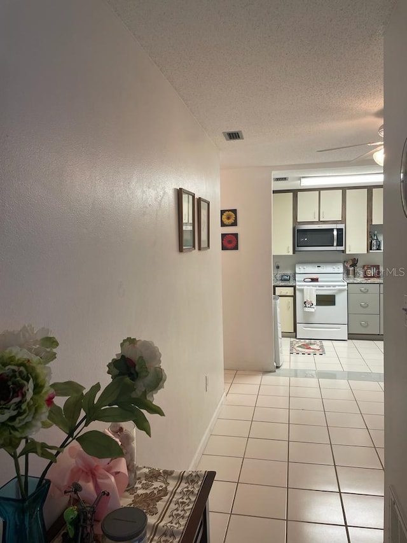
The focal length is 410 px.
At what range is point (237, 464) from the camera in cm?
289

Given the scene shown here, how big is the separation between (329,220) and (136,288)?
518 cm

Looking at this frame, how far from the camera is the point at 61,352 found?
50.2 inches

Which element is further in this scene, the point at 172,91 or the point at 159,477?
the point at 172,91

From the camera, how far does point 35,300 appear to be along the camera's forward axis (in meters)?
1.14

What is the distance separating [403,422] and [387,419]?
0.31 m

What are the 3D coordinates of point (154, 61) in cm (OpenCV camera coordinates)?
(-25, -106, 208)

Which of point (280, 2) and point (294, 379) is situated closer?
point (280, 2)

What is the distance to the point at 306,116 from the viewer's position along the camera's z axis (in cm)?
297

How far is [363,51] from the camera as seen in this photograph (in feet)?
6.62

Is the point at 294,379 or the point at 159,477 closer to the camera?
the point at 159,477

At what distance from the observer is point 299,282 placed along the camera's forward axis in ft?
21.7

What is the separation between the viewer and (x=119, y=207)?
1.67m

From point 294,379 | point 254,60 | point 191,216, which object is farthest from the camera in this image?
point 294,379

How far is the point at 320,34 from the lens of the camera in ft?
6.05

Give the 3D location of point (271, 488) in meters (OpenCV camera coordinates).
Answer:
(0.43, 1.37, 2.59)

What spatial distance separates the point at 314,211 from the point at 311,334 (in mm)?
1919

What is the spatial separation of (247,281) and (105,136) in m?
3.55

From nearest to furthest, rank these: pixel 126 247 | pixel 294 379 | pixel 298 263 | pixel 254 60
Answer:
pixel 126 247, pixel 254 60, pixel 294 379, pixel 298 263

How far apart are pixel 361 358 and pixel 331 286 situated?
4.14 feet

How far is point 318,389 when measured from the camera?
424 cm

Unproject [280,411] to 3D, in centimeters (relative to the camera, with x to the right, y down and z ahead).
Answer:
(70, 128, 375)

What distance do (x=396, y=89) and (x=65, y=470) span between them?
6.09ft
